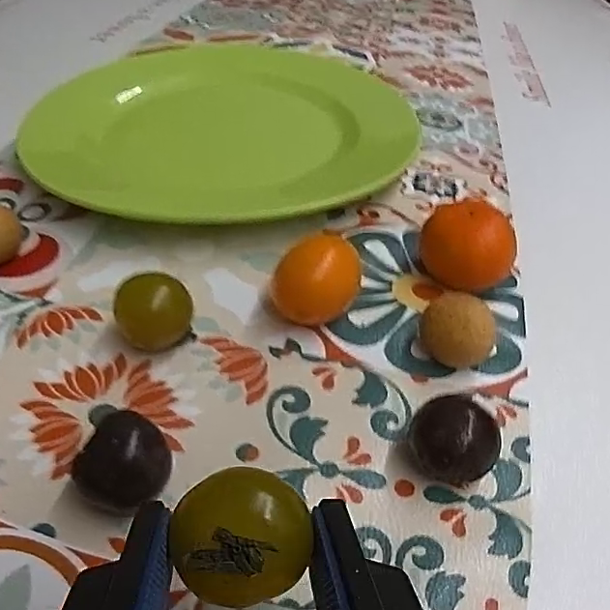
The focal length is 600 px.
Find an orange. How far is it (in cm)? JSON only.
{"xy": [465, 239], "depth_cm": 21.7}
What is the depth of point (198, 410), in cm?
19.6
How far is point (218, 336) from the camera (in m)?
0.219
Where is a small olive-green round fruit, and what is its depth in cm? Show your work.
Location: (154, 308)
Edge pixels: (136, 275), (171, 345)
Size in pixels = √((171 - 136)² + (345 - 275)²) = 78 px
True size ≈ 2.7 cm
Distance from the camera = focal length · true size / size in pixels = 600 · 2.7 / 78 = 20.8 cm
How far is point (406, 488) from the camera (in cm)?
17.6
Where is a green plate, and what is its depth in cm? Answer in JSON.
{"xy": [196, 134], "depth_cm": 31.7}
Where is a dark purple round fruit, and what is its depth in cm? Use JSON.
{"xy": [454, 440], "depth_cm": 16.6}
